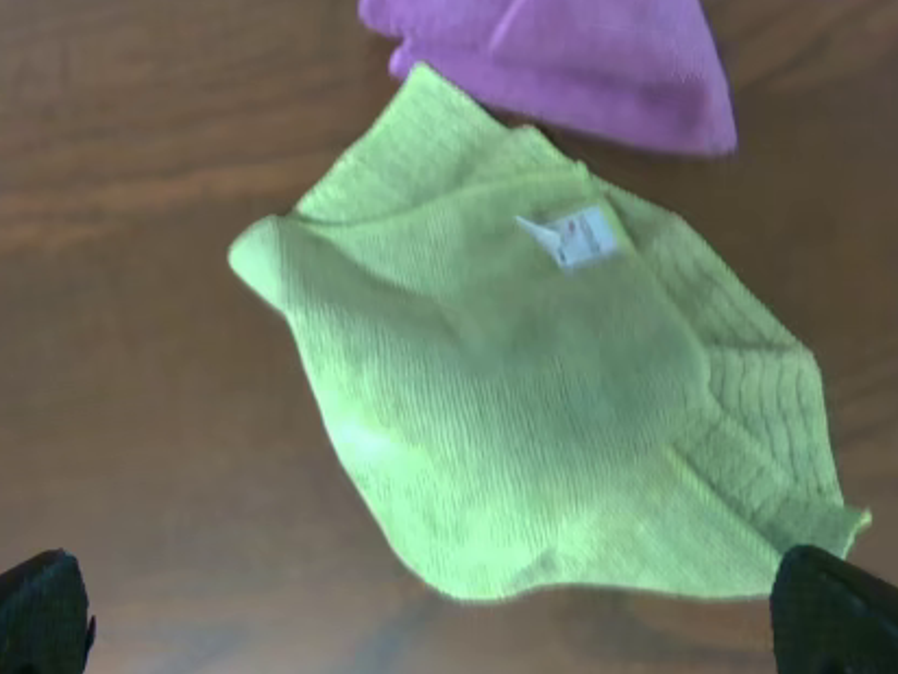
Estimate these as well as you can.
Please identify which of the tag and the cloth at pixel x=572, y=408 is nearest the camera.
Answer: The cloth.
To pick up the cloth at pixel x=572, y=408, how wide is it across?
Answer: 9.2 inches.
Find the distance between the tag at pixel x=578, y=238 and the cloth at pixel x=572, y=408.
Answer: 3.1 inches.
